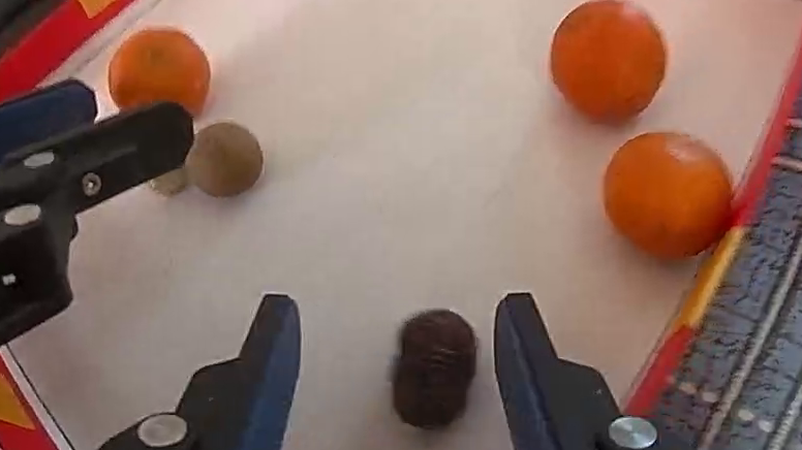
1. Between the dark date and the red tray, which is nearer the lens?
The dark date.
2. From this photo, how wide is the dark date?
1.8 cm.
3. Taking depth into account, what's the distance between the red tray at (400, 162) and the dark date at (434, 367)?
6.8 cm.
